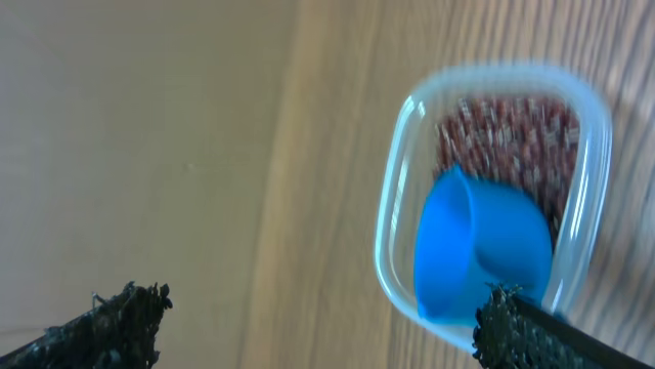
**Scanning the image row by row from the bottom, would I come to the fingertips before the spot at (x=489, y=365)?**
no

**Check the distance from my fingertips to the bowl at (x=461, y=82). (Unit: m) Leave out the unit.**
0.166

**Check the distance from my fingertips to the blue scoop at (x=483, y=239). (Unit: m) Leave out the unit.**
0.104

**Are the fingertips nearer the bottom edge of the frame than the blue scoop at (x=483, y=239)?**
yes

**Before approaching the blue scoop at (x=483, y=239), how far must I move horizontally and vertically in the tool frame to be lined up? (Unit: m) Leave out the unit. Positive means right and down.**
[0.078, 0.021]

